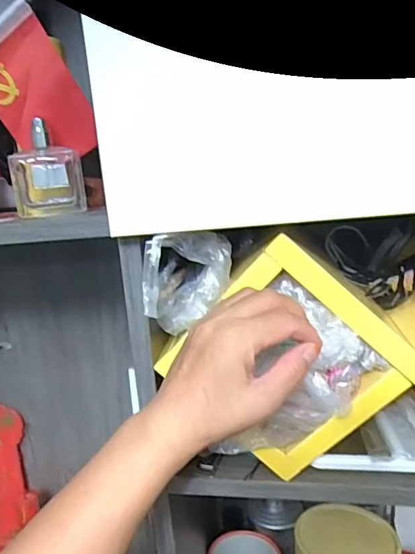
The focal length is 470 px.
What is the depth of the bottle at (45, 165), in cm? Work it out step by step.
Opposite edges: (36, 116), (52, 215)
Physical size ≈ 8.5 cm
Size in pixels = sqrt((52 - 36)^2 + (215 - 116)^2) = 100 px
Distance = focal length * physical size / size in pixels = 470 * 8.5 / 100 = 40.0 cm
